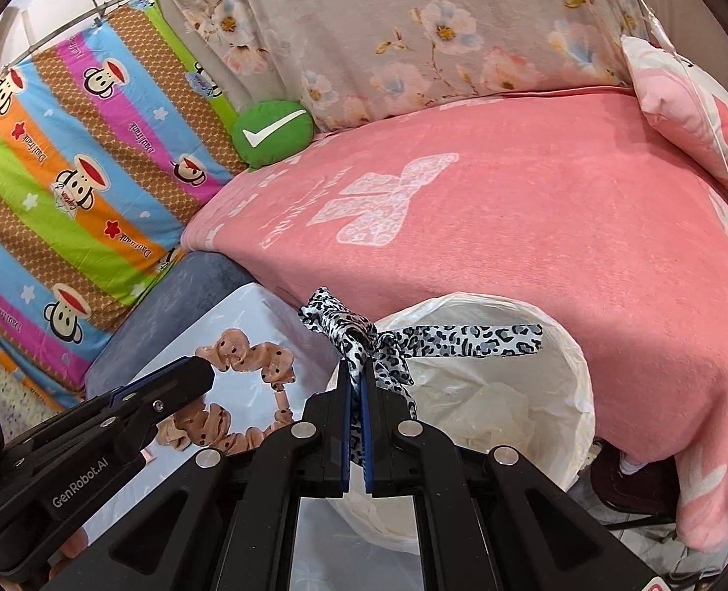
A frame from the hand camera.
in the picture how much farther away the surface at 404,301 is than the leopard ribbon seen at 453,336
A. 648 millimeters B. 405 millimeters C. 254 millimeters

C

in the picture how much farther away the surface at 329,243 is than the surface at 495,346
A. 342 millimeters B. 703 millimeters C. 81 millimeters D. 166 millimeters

A

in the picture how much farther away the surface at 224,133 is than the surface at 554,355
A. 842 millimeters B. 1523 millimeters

A

